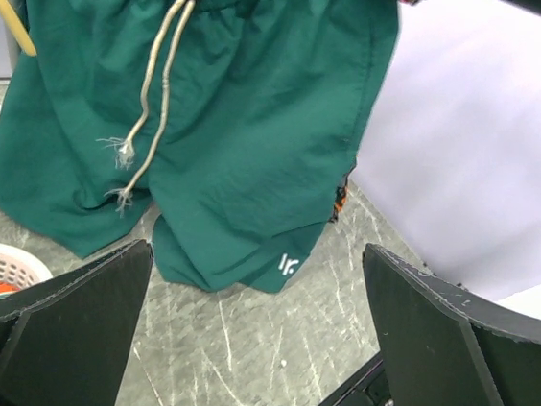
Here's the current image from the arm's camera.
Which is nearer in depth, the surface at (95,285) or the surface at (299,329)?

the surface at (95,285)

how far apart the surface at (475,125) and the surface at (524,31)

roughly 17.0 centimetres

Depth of the surface at (265,155) from the viewer?

roughly 44.3 centimetres

Depth to the surface at (499,5), please.

roughly 64.3 centimetres

Camera distance of the surface at (524,31)?

roughly 62.7 centimetres

What is the depth value of the surface at (0,226)?

roughly 49.7 centimetres

Work out how far the surface at (475,125) is from the camera's viewpoint.

roughly 71.6 centimetres

